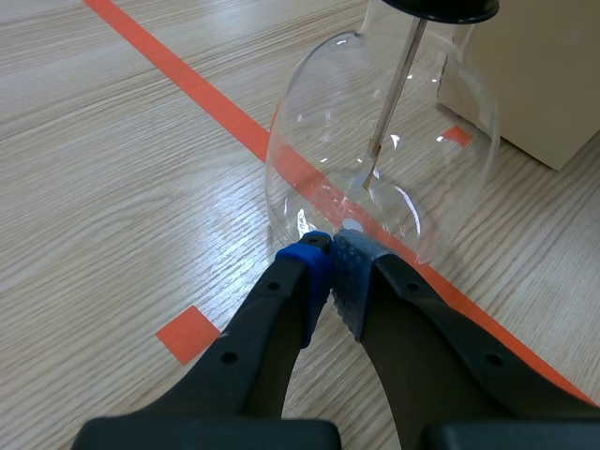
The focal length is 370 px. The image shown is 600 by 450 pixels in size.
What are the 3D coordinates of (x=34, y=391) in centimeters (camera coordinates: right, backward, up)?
(-10.4, -14.1, -6.2)

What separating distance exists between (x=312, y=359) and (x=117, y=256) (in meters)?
0.10

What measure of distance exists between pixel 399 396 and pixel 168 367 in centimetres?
10.0

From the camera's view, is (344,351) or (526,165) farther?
(526,165)

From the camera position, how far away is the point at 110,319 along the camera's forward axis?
0.524 ft

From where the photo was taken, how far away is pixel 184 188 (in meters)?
0.20

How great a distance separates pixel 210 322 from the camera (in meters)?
0.16

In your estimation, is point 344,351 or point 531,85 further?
point 531,85

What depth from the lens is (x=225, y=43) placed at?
0.30m

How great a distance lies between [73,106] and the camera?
23.7cm

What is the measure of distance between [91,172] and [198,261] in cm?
8.7

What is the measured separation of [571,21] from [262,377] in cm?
23.8

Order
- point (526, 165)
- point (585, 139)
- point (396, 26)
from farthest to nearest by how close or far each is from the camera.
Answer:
point (526, 165) → point (585, 139) → point (396, 26)

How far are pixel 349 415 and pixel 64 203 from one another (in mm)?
175

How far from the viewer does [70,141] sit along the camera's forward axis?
0.718 ft

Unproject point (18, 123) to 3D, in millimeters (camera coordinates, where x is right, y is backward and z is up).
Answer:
(-175, -224, 67)

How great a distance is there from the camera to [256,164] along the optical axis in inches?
8.67

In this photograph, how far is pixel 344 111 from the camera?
4.91 inches

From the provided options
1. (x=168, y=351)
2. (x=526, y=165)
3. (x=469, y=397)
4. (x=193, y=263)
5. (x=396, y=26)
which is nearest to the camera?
(x=469, y=397)

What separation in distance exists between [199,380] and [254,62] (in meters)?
0.27

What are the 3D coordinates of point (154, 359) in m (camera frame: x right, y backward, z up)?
(-0.062, -0.152, -0.052)

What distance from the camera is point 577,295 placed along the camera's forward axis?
7.30 inches
